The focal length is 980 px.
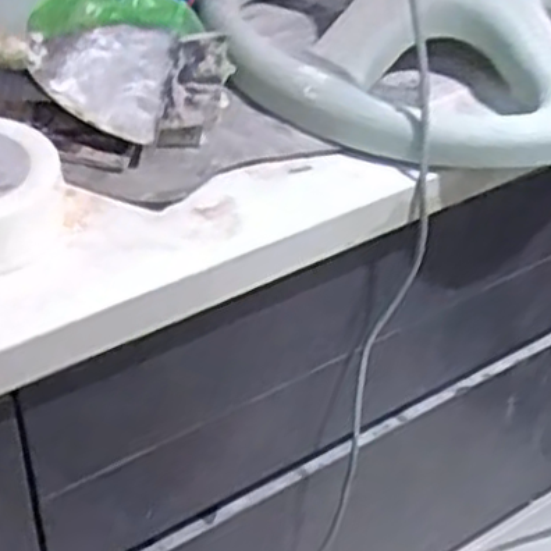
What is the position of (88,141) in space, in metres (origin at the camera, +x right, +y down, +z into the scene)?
(-0.138, -0.099, 0.723)

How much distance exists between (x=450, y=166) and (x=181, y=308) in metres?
0.24

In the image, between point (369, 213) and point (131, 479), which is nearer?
point (369, 213)

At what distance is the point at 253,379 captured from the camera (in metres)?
0.81

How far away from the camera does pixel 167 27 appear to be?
2.676 feet

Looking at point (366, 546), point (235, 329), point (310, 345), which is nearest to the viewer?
point (235, 329)

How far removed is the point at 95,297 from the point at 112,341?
32 mm

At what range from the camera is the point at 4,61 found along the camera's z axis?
738mm

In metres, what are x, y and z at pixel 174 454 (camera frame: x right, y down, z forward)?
(-0.084, 0.149, 0.811)

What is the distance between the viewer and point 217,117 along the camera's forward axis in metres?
0.76

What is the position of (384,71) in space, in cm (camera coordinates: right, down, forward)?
(9.1, -17.0, 83.2)

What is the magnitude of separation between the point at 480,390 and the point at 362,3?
1.593ft

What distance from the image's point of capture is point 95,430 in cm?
73.7

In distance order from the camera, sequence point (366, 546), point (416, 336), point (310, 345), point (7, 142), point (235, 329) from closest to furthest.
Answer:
point (7, 142)
point (235, 329)
point (310, 345)
point (416, 336)
point (366, 546)

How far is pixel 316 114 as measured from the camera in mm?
766

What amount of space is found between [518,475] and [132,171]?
0.75 m

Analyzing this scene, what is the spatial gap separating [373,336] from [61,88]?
13.64 inches

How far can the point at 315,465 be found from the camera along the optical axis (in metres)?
1.00

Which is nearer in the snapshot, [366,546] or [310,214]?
[310,214]

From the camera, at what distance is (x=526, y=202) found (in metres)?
0.88

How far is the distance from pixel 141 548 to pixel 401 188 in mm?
410

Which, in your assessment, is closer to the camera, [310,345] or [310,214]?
[310,214]

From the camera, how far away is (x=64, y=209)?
0.70 m
